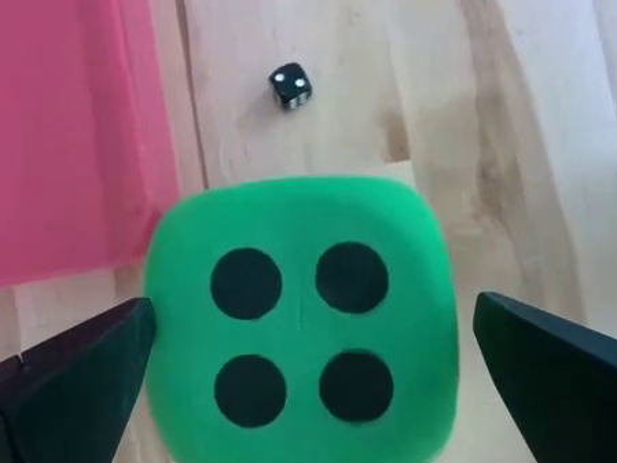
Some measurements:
From the camera, how far is the little black die at (289,84) (cm)?
17.7 cm.
Judging by the image, how wide do you think the little black die at (289,84) is (cm)?
1.4 cm.
